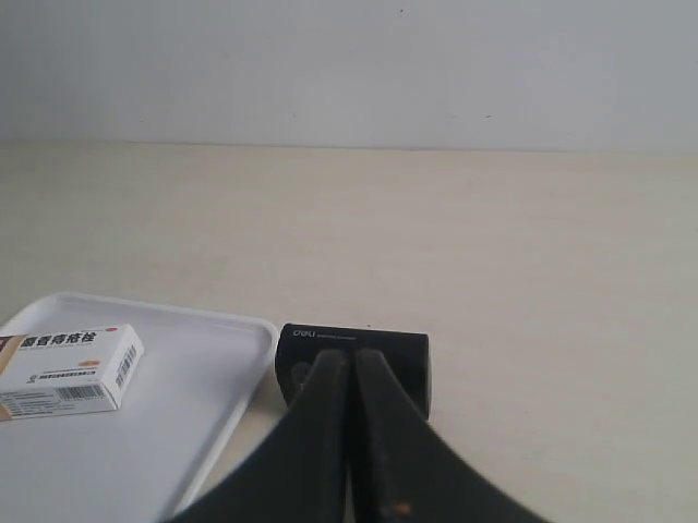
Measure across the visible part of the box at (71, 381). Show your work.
Actual span ≈ 6.5 cm
Edges: (67, 331), (74, 414)
Apparent span = √((74 - 67)² + (414 - 331)²) = 83 px
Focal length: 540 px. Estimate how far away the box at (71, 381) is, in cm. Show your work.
Distance from the camera = focal length × actual span / apparent span = 540 × 6.5 / 83 = 42.3 cm
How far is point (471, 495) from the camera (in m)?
0.066
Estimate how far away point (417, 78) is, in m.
0.601
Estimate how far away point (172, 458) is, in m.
0.362
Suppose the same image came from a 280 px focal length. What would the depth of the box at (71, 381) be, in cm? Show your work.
Distance from the camera = focal length × actual span / apparent span = 280 × 6.5 / 83 = 21.9 cm
